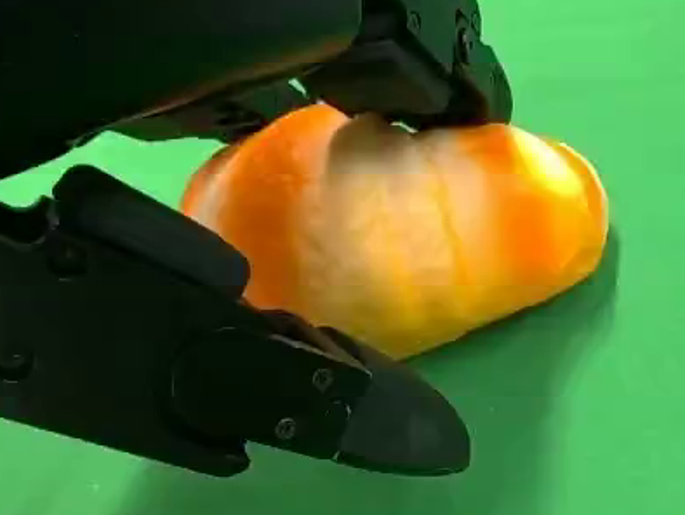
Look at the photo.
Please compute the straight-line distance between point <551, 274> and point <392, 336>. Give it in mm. ~40 millimeters
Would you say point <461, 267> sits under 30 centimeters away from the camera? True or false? True
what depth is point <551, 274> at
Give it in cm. ~15.2 centimeters
